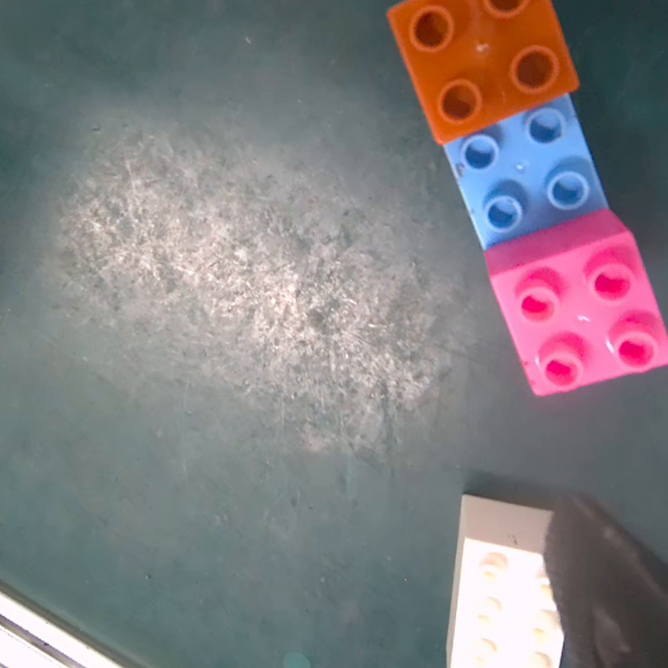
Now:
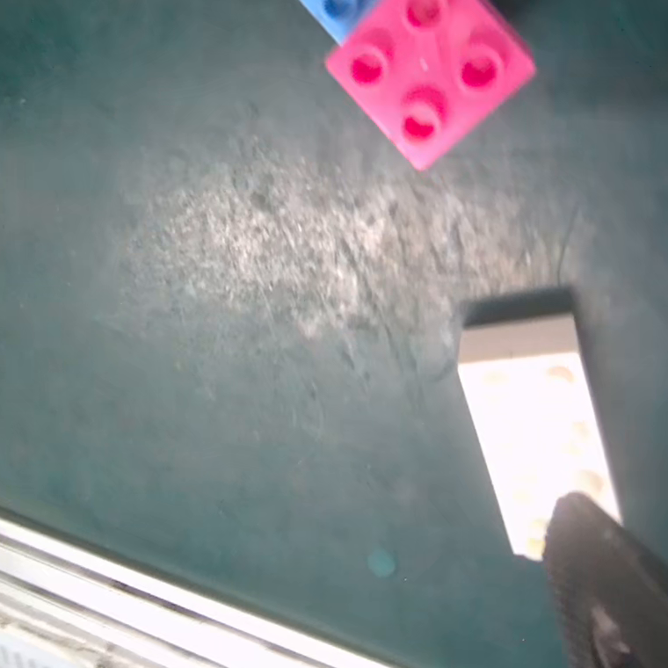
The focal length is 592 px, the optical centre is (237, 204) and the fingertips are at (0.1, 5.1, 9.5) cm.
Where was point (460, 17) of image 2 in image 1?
[632, 296]
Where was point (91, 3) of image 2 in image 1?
[219, 74]
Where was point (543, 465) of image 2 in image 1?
[505, 638]
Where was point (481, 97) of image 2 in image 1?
[626, 367]
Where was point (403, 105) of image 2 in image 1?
[551, 342]
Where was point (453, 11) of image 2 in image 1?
[629, 290]
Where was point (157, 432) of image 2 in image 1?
[108, 486]
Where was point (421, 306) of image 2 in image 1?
[433, 462]
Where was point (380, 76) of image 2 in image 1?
[546, 315]
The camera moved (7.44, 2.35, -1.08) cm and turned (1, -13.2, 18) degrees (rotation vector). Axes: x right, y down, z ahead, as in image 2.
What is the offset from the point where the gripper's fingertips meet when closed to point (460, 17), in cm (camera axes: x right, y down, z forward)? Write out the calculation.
Match in image 1: (632, 296)
Lens distortion: small
Corrected for the turn = (632, 296) rotated by (-1, 13.2, -18) degrees = (883, 149)
Shift in x = 883 - 460 = 423 px
Pixels from centre = 883 - 237 = 646 px
Depth = (focal length * move right - pixels from centre * move ahead) / shift = (592 * 7.44 - 646 * (-1.08)) / 423 = (4404.48 - (-697.68)) / 423 = 5102.16 / 423 = 12.1 cm
Right of the camera ~ 4.5 cm
Down from the camera ~ -3.6 cm
From the fingertips = (right, down, depth) - fingertips = (4.5, -3.6, 12.1) - (0.1, 5.1, 9.5) = (4.4, -8.7, 2.6) cm
Is that point where the fingertips would close? no
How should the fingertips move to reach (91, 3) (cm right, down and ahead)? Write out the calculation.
Match in image 1: (219, 74)
Lens distortion: small
Corrected for the turn = (219, 74) rotated by (-1, 13.2, -18) degrees = (316, 74)
Shift in x = 316 - 91 = 225 px
Pixels from centre = 316 - 237 = 79 px
Depth = (focal length * move right - pixels from centre * move ahead) / shift = (592 * 7.44 - 79 * (-1.08)) / 225 = (4404.48 - (-85.32)) / 225 = 4489.8 / 225 = 20.0 cm
Right of the camera ~ -4.9 cm
Down from the camera ~ -6.3 cm
From the fingertips = (right, down, depth) - fingertips = (-4.9, -6.3, 20.0) - (0.1, 5.1, 9.5) = (-5.0, -11.4, 10.5) cm
Is that point where the fingertips would close? no
